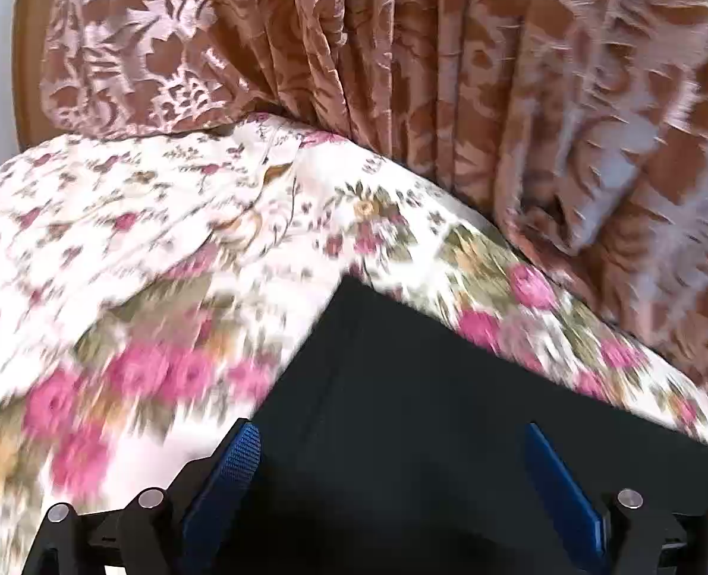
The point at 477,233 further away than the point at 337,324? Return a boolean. true
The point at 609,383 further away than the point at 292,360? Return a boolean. true
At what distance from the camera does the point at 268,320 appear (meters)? 0.216
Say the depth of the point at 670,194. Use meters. 0.197
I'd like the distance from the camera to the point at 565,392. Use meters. 0.216
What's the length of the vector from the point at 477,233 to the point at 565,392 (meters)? 0.157
